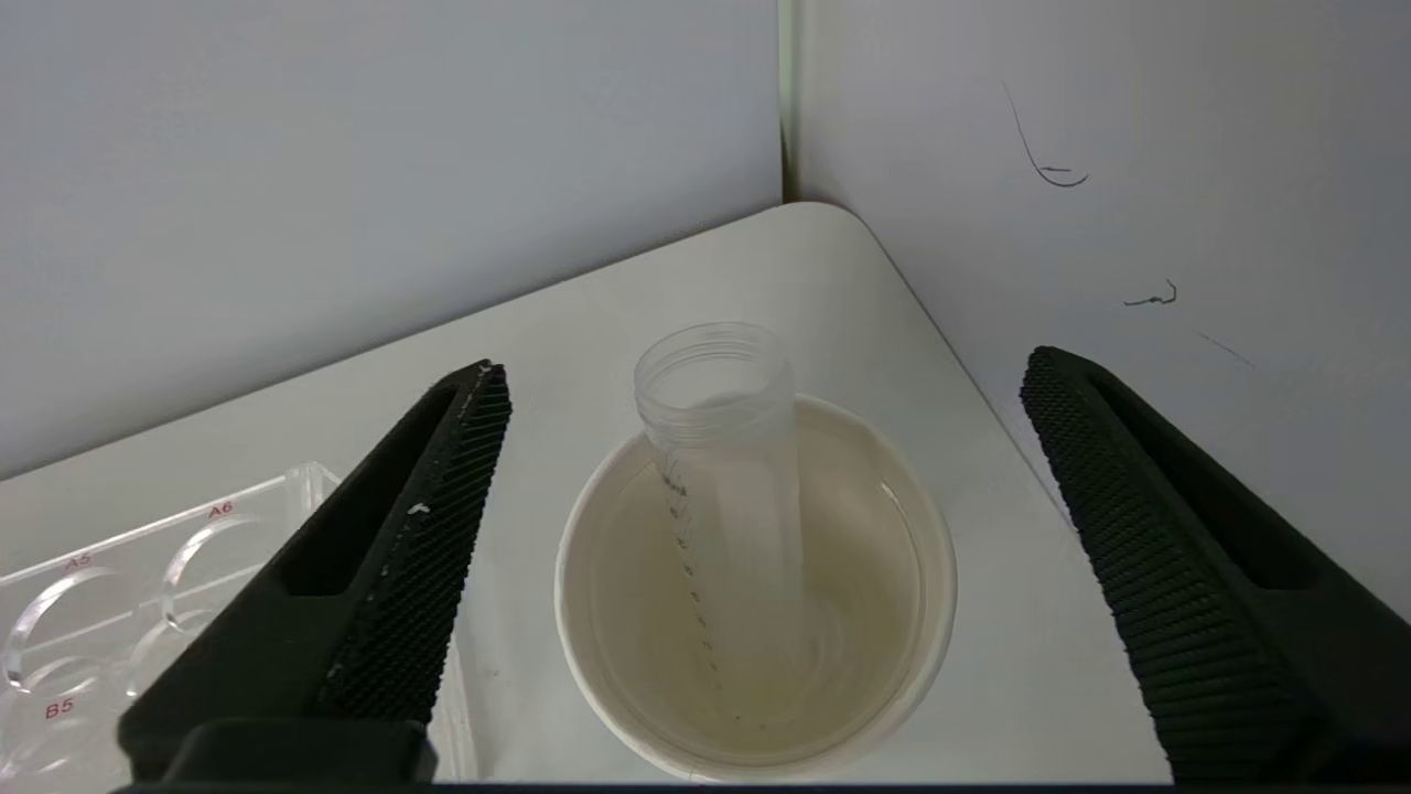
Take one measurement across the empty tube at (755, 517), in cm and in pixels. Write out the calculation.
Real size ≈ 2.7 cm
Edge pixels: (674, 538), (799, 507)
Apparent size = √((799 − 674)² + (538 − 507)²) = 129 px
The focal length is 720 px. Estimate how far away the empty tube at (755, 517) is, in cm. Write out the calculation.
Depth = focal length × real size / apparent size = 720 × 2.7 / 129 = 15.1 cm
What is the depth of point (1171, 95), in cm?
13.3
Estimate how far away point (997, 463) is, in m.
0.242
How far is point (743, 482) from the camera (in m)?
0.146
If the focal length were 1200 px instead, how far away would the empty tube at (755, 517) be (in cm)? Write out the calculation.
Depth = focal length × real size / apparent size = 1200 × 2.7 / 129 = 25.1 cm
